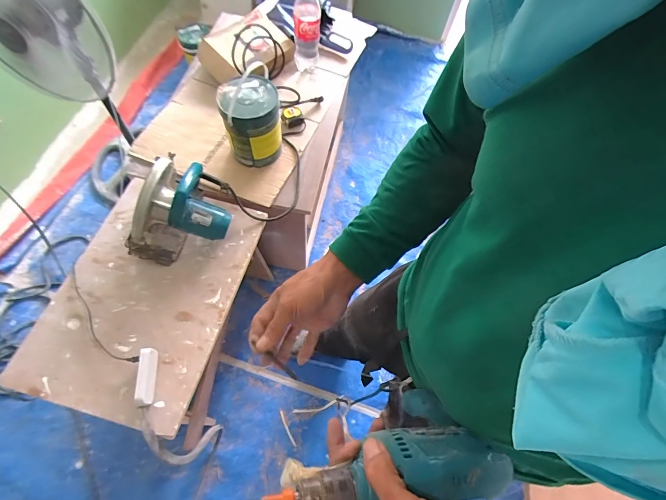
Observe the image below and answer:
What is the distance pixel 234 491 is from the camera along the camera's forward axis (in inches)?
45.57

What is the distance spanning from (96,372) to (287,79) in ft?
3.72

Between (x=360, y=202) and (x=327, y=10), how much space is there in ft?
2.67

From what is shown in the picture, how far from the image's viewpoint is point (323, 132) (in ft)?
3.98

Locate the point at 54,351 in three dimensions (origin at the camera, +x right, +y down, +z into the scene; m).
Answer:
(-0.656, 0.240, 0.815)

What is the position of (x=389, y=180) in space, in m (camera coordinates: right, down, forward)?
(0.073, -0.090, 0.446)

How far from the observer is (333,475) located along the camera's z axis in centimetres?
30.4

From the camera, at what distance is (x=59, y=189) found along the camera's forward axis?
1603 mm

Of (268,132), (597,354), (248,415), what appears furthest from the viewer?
(248,415)

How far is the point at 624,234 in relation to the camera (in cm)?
17.0

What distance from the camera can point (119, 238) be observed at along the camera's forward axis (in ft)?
3.10

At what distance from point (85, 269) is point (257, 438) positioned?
2.614 ft

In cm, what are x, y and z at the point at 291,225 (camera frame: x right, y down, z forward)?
(-15.0, -8.8, 124.1)

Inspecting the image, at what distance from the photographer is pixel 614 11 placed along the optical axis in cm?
13.1

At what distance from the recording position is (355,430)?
125.1cm

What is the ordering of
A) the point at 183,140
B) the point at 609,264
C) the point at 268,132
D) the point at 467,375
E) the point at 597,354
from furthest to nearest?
the point at 183,140 → the point at 268,132 → the point at 467,375 → the point at 609,264 → the point at 597,354

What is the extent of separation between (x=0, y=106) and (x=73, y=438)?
1.27m

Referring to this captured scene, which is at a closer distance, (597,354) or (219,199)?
(597,354)

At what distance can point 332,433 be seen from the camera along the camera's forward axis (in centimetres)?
38.4

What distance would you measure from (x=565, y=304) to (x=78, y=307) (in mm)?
1023

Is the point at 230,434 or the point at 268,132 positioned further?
the point at 230,434

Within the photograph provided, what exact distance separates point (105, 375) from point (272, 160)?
2.417 ft
